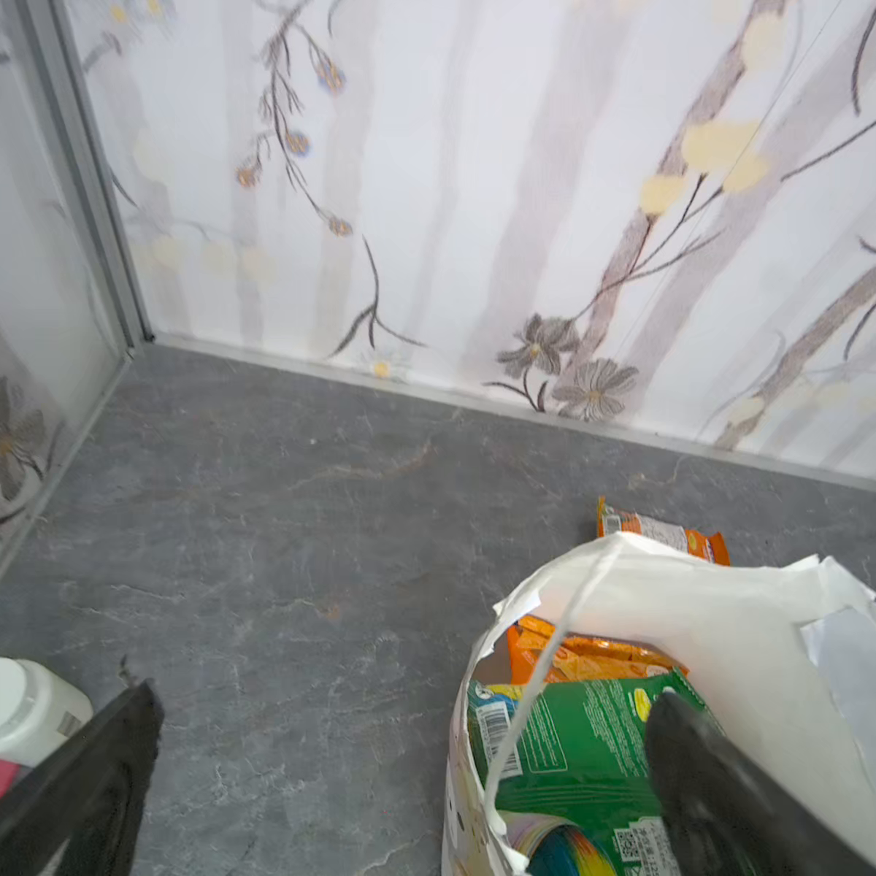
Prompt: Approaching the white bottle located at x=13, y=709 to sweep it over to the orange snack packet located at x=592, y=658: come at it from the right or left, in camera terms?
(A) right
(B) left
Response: (B) left

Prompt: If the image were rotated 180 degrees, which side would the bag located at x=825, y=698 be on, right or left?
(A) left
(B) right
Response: (A) left

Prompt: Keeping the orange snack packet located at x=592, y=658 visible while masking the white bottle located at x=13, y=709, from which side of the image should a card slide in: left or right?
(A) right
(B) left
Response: (B) left

